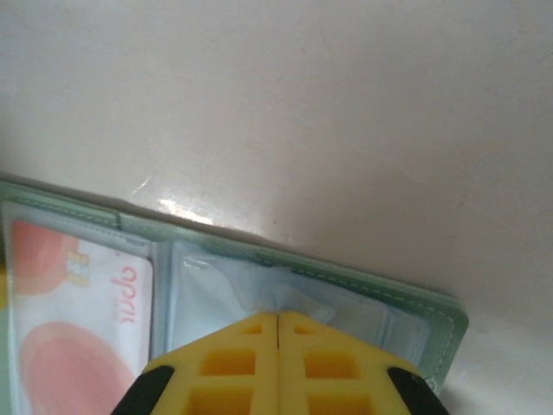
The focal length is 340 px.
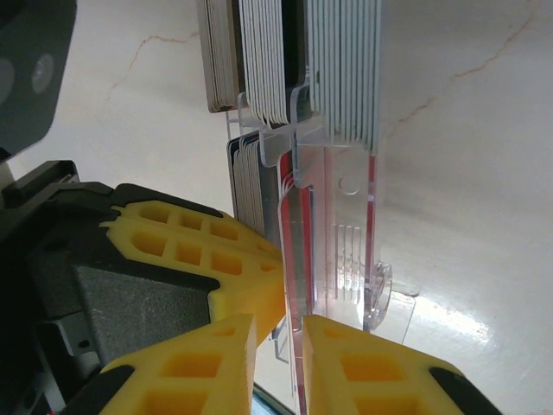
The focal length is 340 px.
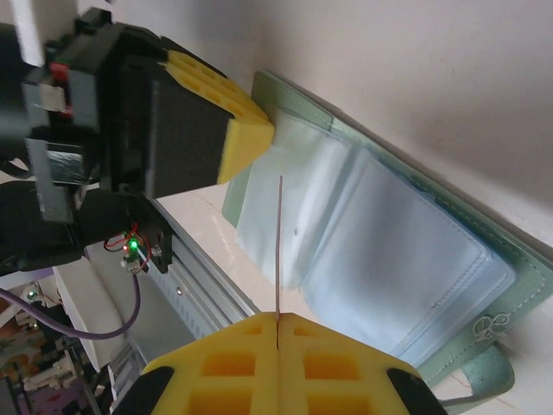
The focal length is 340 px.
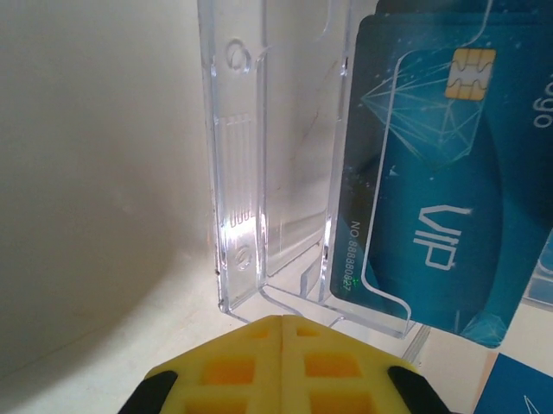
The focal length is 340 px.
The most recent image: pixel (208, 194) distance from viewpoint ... 9.5 cm.
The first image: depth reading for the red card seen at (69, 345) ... 11.8 cm.
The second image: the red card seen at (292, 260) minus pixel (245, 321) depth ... 2.3 cm.
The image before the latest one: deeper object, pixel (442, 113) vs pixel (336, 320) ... Pixel (336, 320).
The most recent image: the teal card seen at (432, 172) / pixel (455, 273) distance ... 3.1 cm.
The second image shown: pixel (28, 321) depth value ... 8.9 cm.
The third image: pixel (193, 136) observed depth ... 14.9 cm.
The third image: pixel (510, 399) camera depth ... 13.0 cm.
